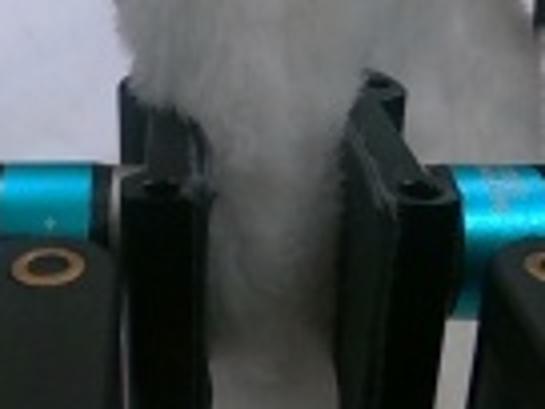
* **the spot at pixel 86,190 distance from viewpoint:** 91mm
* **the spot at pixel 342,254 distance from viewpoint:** 100mm
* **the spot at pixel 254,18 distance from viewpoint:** 97mm
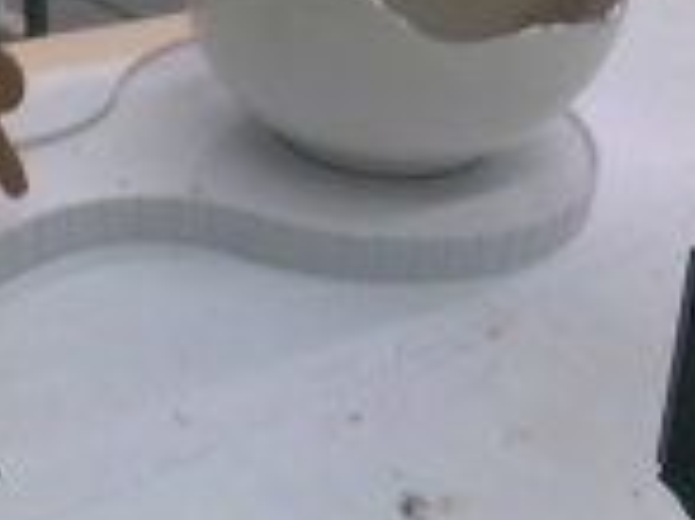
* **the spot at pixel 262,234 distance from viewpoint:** 298mm
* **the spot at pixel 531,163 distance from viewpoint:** 357mm
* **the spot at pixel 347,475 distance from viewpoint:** 230mm
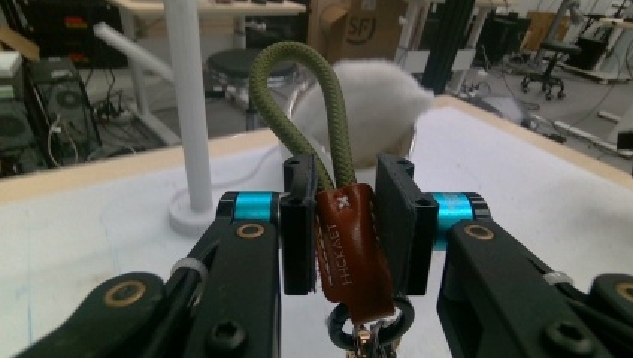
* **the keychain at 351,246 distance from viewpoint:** 94mm
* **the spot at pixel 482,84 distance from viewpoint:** 3043mm
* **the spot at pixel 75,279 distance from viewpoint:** 237mm
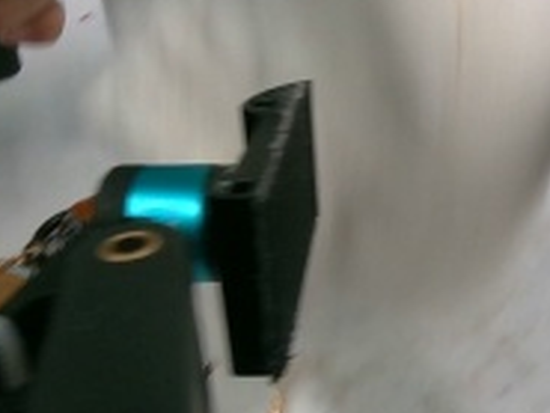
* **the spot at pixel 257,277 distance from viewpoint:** 83mm
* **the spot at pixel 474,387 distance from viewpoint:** 174mm
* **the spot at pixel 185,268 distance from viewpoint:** 73mm
